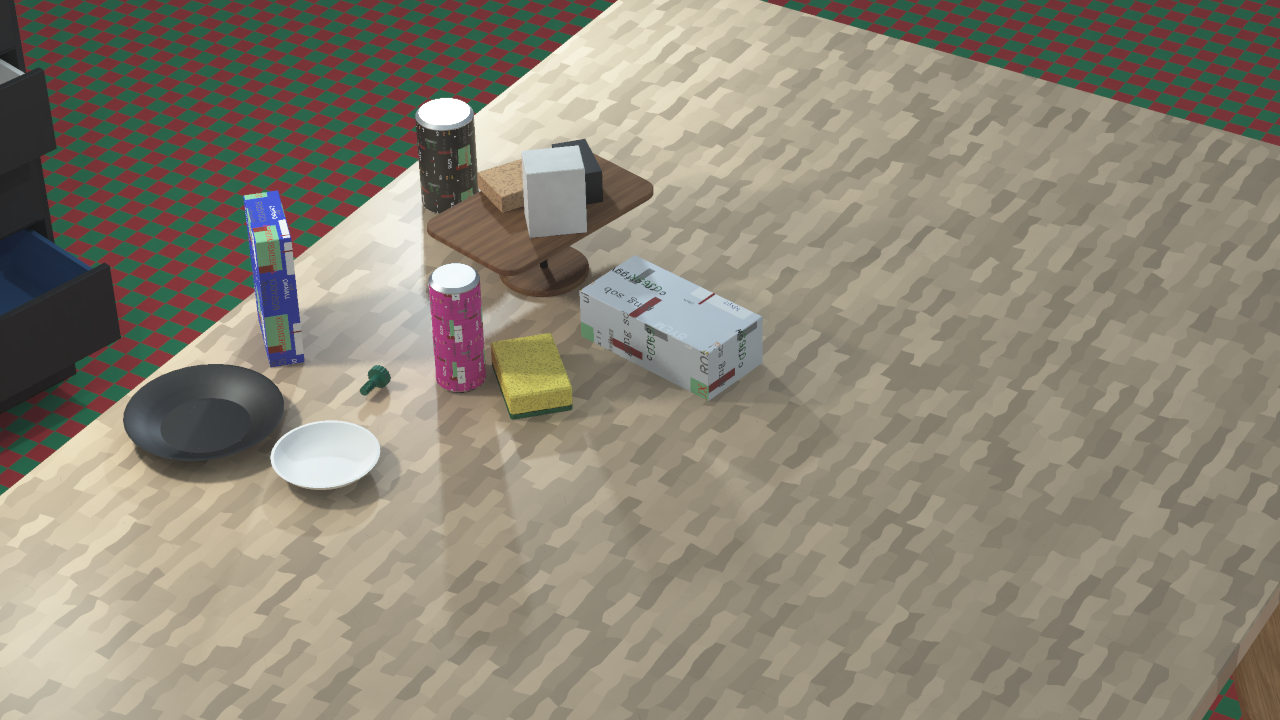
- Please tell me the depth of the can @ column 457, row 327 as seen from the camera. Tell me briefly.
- Looks like 3.00m.
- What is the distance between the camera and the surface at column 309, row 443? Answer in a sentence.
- It's roughly 2.98m from the lens.
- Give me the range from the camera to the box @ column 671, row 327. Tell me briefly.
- Depth: 3.04m.
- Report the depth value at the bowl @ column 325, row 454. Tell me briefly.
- Roughly 2.97m.
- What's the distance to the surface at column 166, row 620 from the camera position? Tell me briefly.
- About 2.77m.
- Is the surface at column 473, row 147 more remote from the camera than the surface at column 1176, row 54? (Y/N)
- N
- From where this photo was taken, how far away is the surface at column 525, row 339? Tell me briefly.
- Looks like 3.08m.
